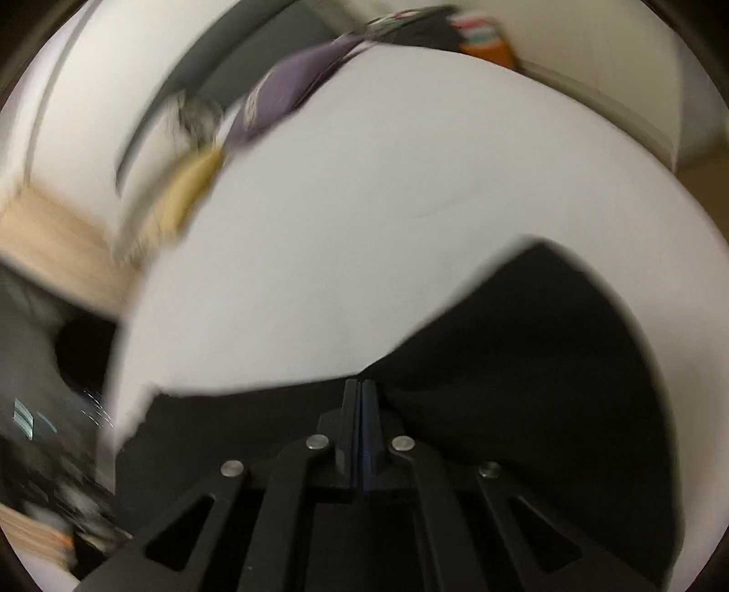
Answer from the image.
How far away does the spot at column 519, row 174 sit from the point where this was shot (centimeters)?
13.2
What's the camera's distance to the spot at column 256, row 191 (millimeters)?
389
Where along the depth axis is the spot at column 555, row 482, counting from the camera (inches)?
2.8
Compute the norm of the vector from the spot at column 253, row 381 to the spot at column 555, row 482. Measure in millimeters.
204
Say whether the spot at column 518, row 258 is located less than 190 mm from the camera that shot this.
yep
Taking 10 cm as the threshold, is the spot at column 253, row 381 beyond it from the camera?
yep
